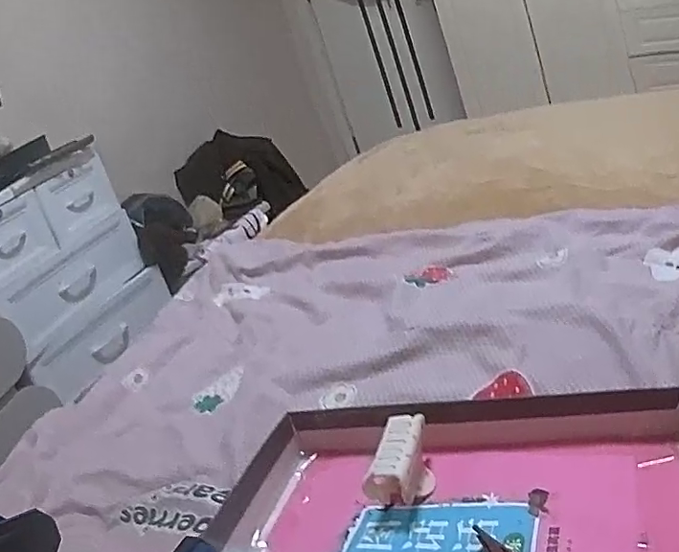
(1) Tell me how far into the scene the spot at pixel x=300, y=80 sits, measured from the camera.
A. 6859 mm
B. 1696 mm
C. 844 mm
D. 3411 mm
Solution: D
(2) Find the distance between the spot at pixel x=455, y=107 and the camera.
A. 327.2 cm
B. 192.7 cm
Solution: A
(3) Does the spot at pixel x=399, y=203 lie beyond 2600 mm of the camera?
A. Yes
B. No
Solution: B
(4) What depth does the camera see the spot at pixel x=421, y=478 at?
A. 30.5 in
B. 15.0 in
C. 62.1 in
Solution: B
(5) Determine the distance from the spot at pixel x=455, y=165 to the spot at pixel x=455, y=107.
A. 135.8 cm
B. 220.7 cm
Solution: B
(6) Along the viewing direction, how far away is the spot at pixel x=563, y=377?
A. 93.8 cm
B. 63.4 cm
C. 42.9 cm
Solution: C
